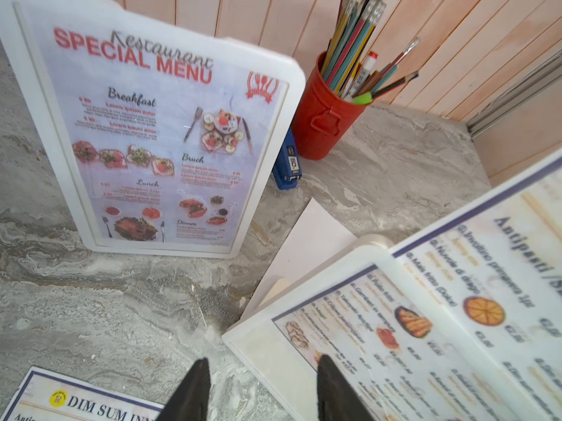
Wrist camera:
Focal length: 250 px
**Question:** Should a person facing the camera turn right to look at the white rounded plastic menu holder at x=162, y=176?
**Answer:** yes

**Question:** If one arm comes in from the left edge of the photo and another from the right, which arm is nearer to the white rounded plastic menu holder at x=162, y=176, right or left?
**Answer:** left

